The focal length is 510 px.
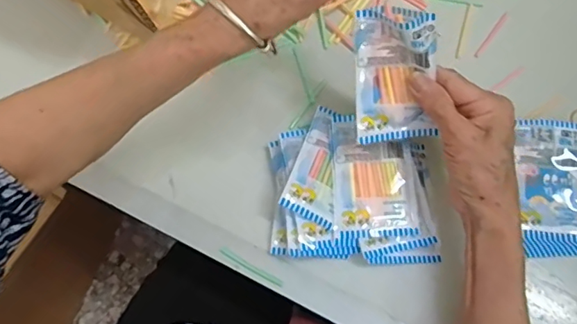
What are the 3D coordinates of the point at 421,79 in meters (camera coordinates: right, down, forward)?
(0.097, -0.060, 0.363)

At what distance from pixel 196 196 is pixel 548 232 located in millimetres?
298

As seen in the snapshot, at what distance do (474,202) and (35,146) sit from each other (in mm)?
281

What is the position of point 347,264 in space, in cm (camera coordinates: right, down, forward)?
(5.0, 8.5, 43.1)

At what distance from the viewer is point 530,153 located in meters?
0.425

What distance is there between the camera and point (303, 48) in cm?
49.3

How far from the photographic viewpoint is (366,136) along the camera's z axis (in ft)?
1.288

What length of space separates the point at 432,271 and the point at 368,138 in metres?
0.124

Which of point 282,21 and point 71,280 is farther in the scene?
point 71,280

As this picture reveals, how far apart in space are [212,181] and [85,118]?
0.169 metres

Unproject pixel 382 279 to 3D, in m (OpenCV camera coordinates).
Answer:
(0.079, 0.097, 0.425)

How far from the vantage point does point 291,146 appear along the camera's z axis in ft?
1.433

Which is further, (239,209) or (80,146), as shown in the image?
(239,209)

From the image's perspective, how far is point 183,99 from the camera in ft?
1.610

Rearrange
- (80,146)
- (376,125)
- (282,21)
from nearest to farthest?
1. (282,21)
2. (80,146)
3. (376,125)

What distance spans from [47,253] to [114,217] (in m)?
0.150

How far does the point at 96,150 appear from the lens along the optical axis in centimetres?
33.9

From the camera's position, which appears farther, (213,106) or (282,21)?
(213,106)

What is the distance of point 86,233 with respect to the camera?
45.97 inches

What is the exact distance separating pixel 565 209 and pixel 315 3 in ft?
0.921

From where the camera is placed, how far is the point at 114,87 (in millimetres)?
304

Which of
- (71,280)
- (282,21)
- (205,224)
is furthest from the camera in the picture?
(71,280)

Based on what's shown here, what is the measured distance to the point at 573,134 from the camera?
427 mm
